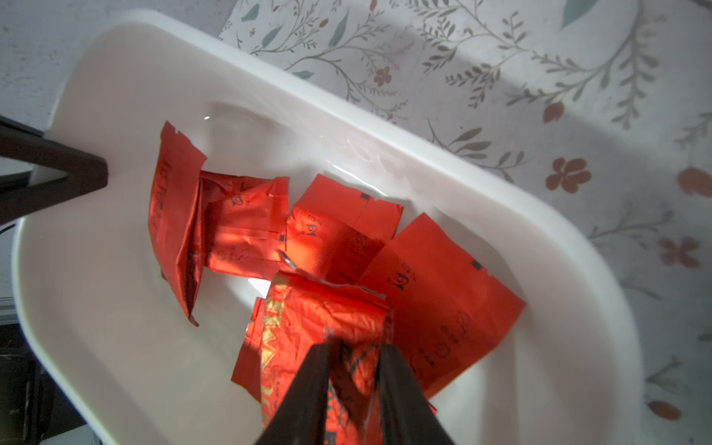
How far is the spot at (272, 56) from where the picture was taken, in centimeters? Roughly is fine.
26 cm
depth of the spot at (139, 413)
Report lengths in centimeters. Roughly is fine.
13 cm
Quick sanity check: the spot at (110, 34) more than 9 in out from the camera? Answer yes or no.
No
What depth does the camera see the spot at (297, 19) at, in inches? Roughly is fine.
10 in
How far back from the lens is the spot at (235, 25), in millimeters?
309 mm
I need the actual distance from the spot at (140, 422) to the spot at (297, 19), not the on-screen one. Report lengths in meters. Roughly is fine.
0.31 m
